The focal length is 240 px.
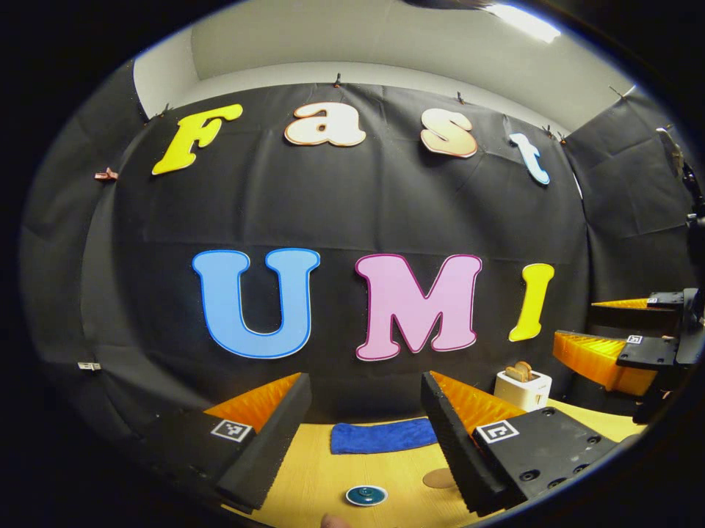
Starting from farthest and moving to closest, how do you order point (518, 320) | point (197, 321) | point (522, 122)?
point (522, 122)
point (518, 320)
point (197, 321)

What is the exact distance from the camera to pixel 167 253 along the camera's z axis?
0.49 metres

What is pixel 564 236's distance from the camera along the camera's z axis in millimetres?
616

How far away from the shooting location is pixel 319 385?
1.876ft

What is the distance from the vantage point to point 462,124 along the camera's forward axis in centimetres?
65.1

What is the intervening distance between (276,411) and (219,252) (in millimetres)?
523

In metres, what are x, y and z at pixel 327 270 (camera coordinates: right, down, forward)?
(-0.060, 0.017, 0.561)

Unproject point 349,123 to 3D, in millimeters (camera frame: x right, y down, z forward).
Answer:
(-15, -491, 612)

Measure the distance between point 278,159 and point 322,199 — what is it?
0.19 meters

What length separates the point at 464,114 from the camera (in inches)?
26.12

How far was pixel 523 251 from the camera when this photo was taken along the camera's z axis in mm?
605

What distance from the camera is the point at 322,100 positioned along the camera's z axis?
2.017ft

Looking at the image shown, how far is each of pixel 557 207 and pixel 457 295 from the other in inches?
24.13

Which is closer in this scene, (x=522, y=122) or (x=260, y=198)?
(x=260, y=198)

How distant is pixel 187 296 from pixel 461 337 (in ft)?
2.47

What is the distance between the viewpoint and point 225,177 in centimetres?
55.2

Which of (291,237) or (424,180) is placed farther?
(424,180)

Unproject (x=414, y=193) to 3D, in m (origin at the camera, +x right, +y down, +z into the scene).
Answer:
(0.165, -0.219, 0.604)

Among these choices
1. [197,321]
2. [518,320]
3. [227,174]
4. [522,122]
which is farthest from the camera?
[522,122]

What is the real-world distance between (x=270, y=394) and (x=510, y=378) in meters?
0.80

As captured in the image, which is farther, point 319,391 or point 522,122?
point 522,122

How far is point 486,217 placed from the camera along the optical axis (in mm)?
610

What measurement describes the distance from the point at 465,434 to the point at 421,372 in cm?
61.6
